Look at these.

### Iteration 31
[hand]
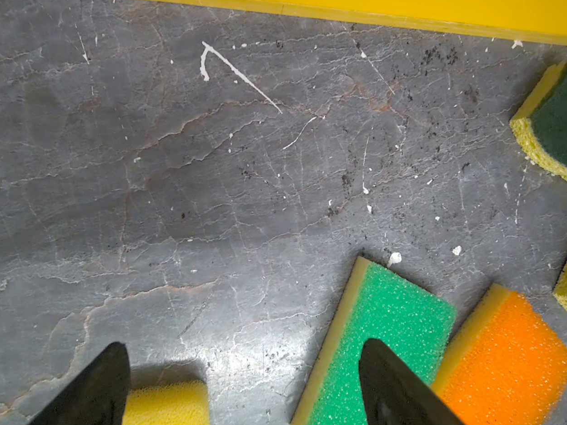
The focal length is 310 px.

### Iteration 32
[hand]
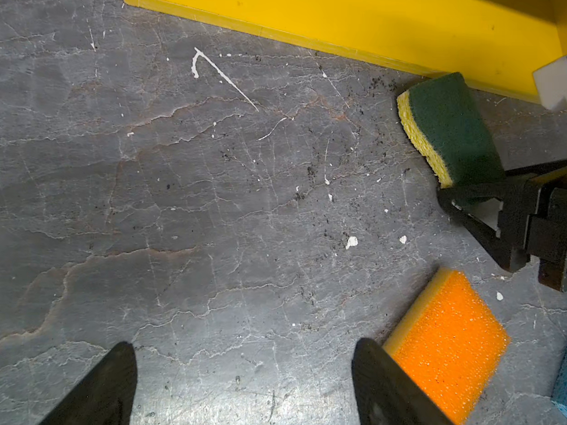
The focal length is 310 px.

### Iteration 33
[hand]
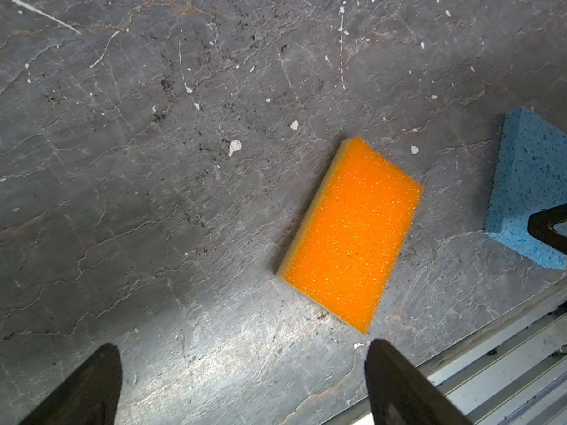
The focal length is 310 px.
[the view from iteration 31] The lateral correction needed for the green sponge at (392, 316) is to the right.
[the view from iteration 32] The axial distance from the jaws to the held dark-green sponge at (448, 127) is 212 millimeters.
